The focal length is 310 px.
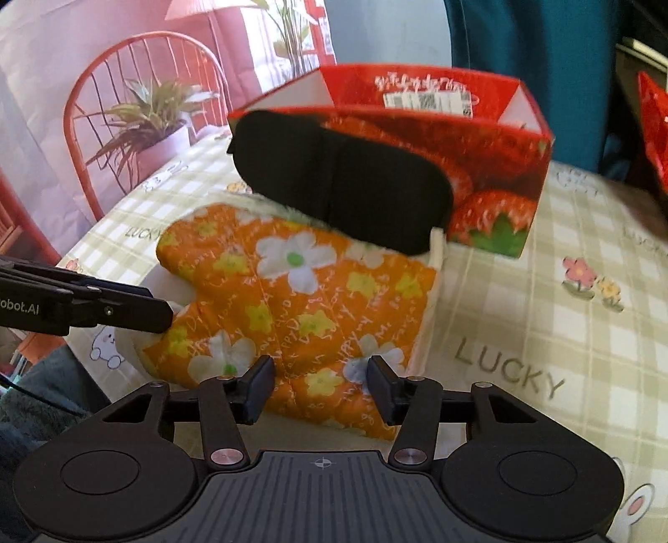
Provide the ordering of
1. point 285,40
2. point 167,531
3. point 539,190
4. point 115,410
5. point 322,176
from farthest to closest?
point 285,40 > point 322,176 > point 539,190 > point 115,410 > point 167,531

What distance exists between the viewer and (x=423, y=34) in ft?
4.29

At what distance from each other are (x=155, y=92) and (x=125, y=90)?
7.2cm

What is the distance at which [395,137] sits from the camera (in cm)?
22.4

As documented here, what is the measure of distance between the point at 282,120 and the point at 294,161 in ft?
0.14

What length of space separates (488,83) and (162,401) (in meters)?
0.47

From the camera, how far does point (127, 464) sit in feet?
0.16

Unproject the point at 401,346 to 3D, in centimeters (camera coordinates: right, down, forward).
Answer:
(4.3, 2.8, 15.8)

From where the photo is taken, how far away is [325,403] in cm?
15.6

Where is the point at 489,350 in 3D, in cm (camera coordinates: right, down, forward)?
(12.9, 4.4, 20.8)

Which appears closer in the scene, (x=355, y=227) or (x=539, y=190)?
(x=539, y=190)

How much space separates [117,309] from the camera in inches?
6.52

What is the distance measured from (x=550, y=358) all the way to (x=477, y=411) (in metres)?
0.18

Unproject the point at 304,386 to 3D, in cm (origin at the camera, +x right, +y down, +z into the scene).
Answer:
(-0.8, 4.9, 15.7)

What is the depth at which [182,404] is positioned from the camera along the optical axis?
3.27 inches

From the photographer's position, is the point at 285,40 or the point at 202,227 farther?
the point at 285,40

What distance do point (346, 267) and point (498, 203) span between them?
0.15 meters

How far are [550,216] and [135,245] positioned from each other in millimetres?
541

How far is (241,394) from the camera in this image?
96mm

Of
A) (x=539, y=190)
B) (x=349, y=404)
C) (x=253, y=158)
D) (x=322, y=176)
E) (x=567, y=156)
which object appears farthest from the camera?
(x=567, y=156)

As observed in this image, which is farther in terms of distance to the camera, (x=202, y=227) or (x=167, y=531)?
(x=202, y=227)

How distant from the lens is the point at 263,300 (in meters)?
0.18

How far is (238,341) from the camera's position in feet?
0.55
